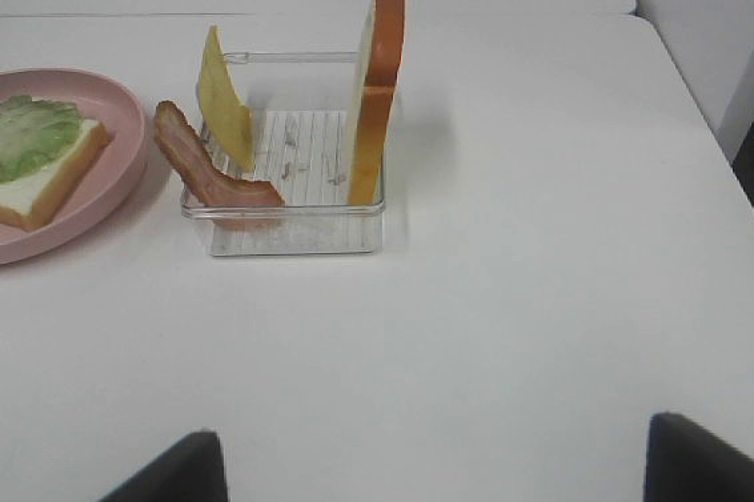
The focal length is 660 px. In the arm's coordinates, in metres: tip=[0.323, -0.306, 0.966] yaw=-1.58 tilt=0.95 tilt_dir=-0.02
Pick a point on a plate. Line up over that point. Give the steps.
Plate: at (113, 180)
Where the gripper would land: below the image
Gap right in the image: about -0.205 m
Gap up in the image: about 0.289 m
Image right, in the arm's axes = (cos(yaw), sin(yaw)) = (cos(-1.58), sin(-1.58)) = (-0.009, -1.000)
Image up, in the arm's axes = (-sin(yaw), cos(yaw)) = (1.000, -0.009)
Move = gap right * image right + gap up * image up = -0.205 * (-0.009, -1.000) + 0.289 * (1.000, -0.009) = (0.291, 0.202) m
New position = tip + move = (0.323, -0.306) + (0.291, 0.202) = (0.614, -0.104) m
Length of the move = sqrt(0.291^2 + 0.202^2) = 0.354 m
Lined up to begin with (within 0.02 m)? 0.354 >= 0.02, so no
